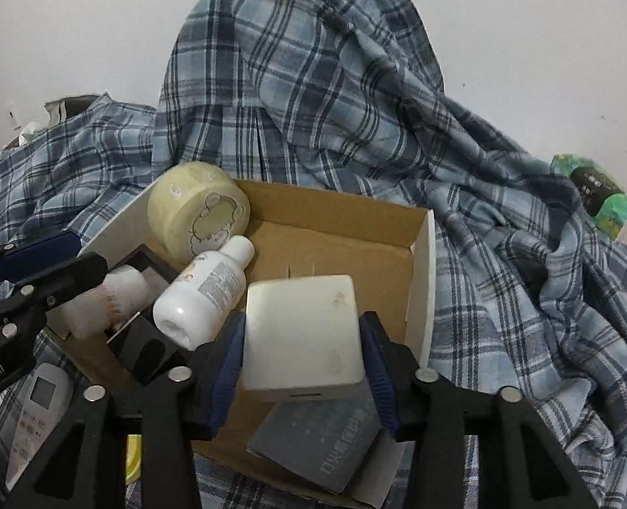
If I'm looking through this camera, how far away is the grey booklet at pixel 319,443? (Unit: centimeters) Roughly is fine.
It's about 11 cm away.
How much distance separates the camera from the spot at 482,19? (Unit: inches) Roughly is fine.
Its depth is about 9 in.
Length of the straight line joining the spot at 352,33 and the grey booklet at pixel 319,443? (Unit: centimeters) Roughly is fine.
I get 26 cm.
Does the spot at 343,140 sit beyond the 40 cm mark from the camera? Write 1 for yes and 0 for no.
0
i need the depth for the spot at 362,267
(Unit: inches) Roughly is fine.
Looks like 8 in.
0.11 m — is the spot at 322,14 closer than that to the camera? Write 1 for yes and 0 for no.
0
